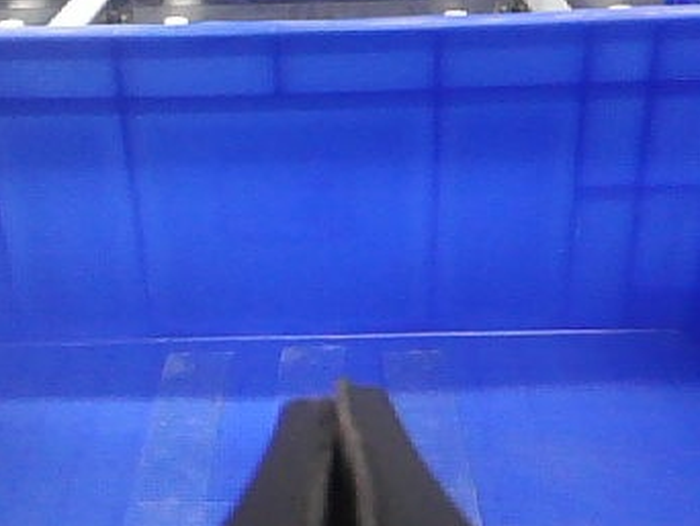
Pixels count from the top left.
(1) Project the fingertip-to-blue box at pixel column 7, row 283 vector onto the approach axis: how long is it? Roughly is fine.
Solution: 329 mm
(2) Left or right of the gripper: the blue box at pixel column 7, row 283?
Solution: Left
